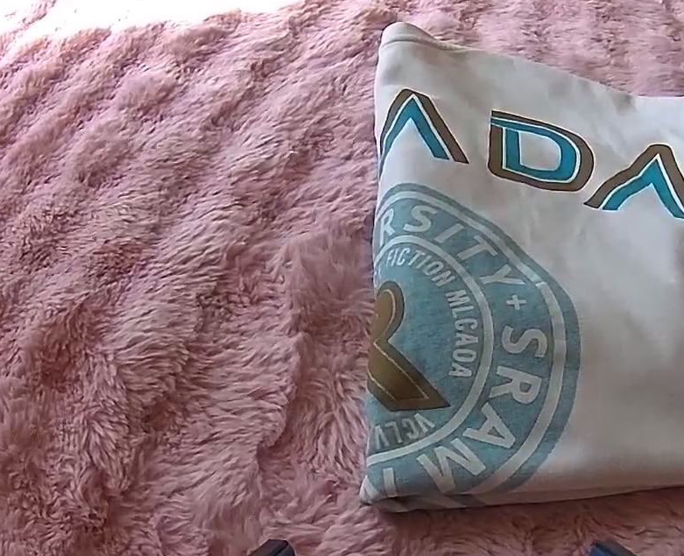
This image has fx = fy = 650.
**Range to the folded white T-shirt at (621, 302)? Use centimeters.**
29.8

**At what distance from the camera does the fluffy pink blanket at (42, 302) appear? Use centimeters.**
36.6

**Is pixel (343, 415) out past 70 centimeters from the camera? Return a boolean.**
false

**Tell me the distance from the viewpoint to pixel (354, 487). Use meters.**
0.285

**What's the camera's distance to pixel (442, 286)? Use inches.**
12.1

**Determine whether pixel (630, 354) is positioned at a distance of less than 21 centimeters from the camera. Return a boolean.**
false

